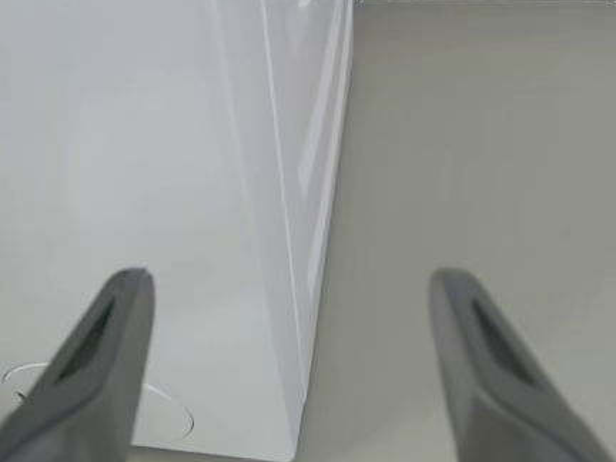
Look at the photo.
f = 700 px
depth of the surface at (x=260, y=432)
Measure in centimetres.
The surface at (x=260, y=432) sits about 42.3 centimetres away.
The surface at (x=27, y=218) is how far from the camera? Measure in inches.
That's 11.1 inches.
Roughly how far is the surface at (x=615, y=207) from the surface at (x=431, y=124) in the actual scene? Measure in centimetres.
Looks like 18.8 centimetres.
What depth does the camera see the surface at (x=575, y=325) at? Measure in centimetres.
I'd say 54.7 centimetres.
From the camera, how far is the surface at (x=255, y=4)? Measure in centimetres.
It's roughly 24.6 centimetres from the lens.
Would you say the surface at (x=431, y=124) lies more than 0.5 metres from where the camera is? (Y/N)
Y
